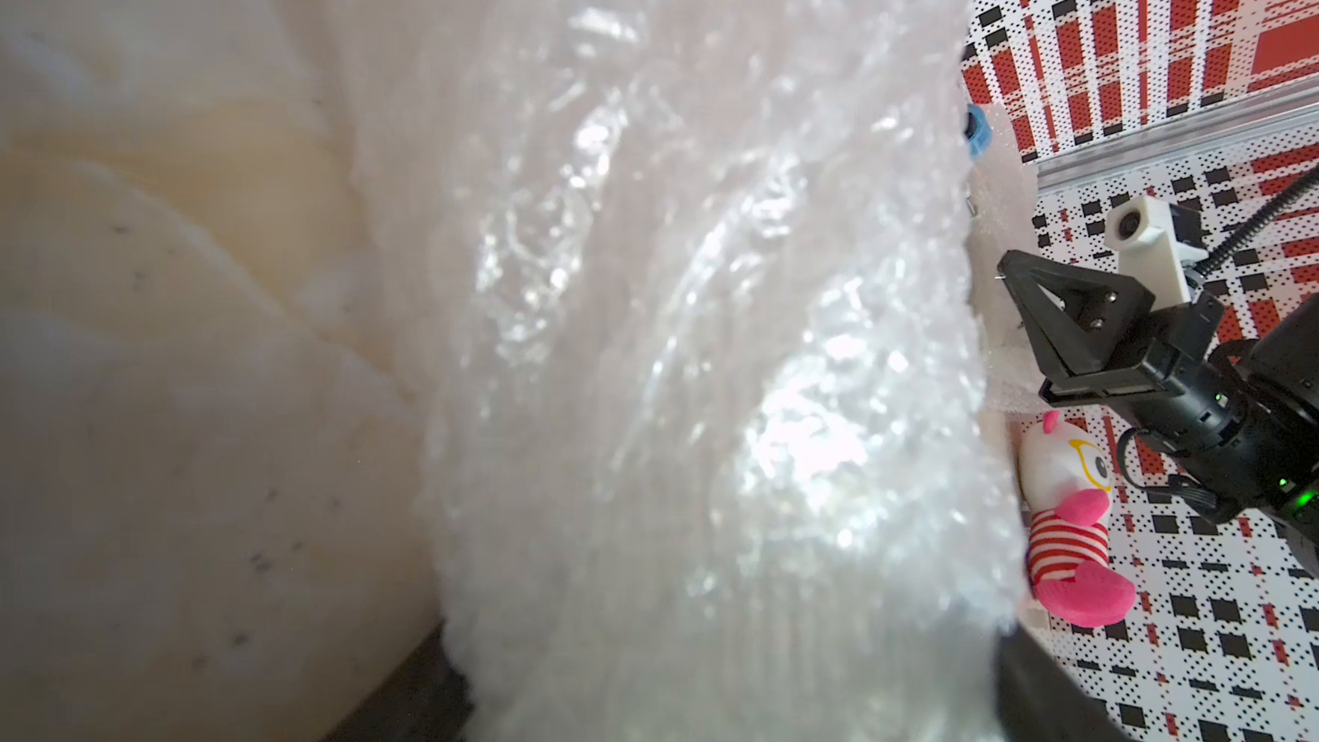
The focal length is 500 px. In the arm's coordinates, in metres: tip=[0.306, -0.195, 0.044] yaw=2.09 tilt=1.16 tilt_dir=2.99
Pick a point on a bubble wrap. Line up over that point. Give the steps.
Bubble wrap: at (645, 60)
Spot straight below the gripper: (725, 592)
Error right in the image ≈ -0.060 m
Error up in the image ≈ 0.055 m
Image right, in the arm's axes = (cos(yaw), sin(yaw)) = (cos(2.09), sin(2.09)) = (-0.496, 0.868)
Image up, in the arm's axes = (-sin(yaw), cos(yaw)) = (-0.868, -0.496)
Move = error right × image right + error up × image up = -0.060 × (-0.496, 0.868) + 0.055 × (-0.868, -0.496) = (-0.018, -0.079) m
Target = tip + move = (0.306, -0.195) + (-0.018, -0.079) = (0.288, -0.274) m
Distance to move = √((-0.018)² + (-0.079)²) = 0.081 m
Lined up already (within 0.02 m)? 0.081 ≥ 0.02, so no
